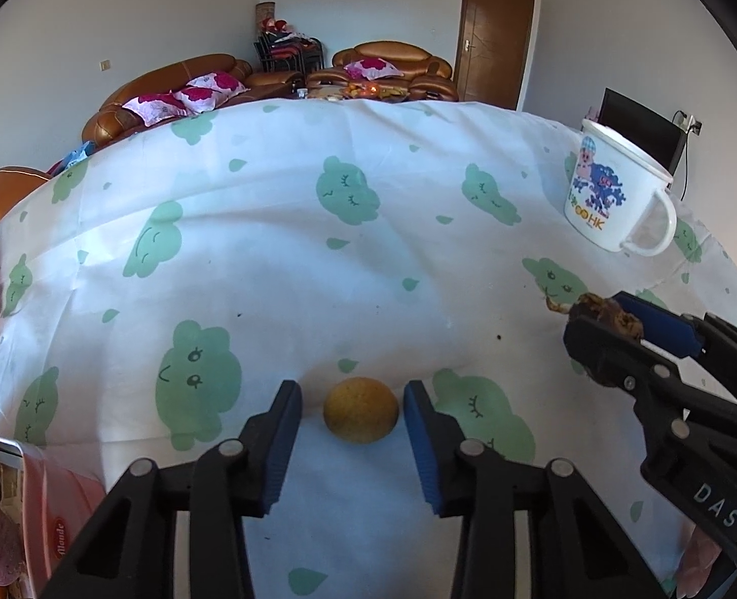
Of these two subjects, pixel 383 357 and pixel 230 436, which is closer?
pixel 230 436

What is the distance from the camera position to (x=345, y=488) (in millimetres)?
98

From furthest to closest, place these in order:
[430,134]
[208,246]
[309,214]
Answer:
[430,134] → [309,214] → [208,246]

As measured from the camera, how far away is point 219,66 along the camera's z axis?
2146 millimetres

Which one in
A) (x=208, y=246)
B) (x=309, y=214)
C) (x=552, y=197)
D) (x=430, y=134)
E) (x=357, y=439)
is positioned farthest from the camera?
(x=552, y=197)

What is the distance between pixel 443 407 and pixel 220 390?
9.6cm

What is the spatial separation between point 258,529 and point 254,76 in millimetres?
3553

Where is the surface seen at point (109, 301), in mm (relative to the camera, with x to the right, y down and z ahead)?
(-165, 0, 147)

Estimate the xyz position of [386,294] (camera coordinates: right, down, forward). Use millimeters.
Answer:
(9, -2, 159)

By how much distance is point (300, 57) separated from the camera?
2.699 metres

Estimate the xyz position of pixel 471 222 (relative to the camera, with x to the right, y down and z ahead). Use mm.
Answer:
(76, -57, 215)

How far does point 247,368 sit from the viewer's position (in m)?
0.127

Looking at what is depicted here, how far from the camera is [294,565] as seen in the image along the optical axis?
0.250 feet

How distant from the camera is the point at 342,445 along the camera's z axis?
0.359 ft

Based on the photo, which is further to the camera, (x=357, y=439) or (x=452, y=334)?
(x=452, y=334)

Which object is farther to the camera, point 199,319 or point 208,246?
point 208,246

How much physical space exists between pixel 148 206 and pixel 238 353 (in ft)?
0.504

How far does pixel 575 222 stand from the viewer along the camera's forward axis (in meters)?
0.233

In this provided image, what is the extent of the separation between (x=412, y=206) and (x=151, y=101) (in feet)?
7.611

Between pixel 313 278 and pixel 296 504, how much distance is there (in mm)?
111

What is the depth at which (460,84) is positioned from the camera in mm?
3103

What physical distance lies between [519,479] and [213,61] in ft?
11.512

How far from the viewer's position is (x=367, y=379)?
109 mm
